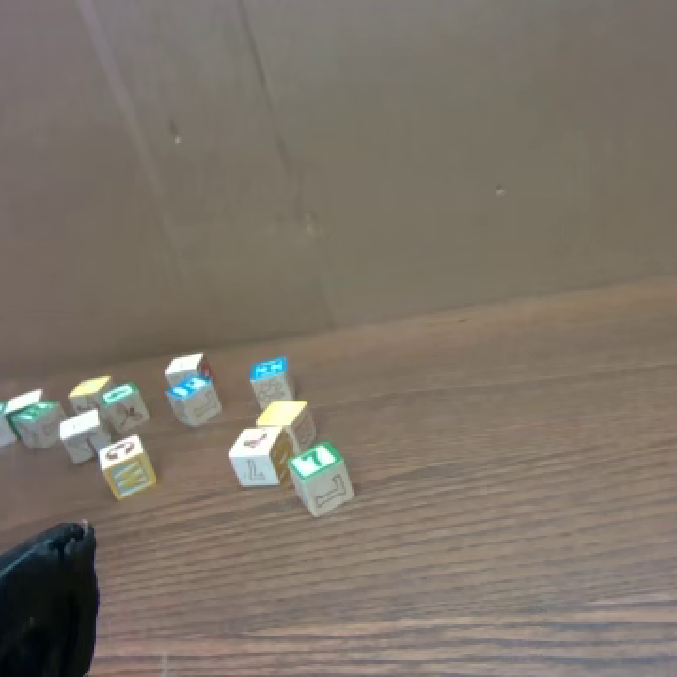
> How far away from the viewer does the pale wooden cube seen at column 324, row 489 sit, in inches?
15.2
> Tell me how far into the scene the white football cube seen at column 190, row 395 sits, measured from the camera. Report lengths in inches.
20.3
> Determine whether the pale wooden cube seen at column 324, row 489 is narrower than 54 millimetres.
yep
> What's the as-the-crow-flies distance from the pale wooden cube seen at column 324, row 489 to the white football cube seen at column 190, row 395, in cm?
19.3
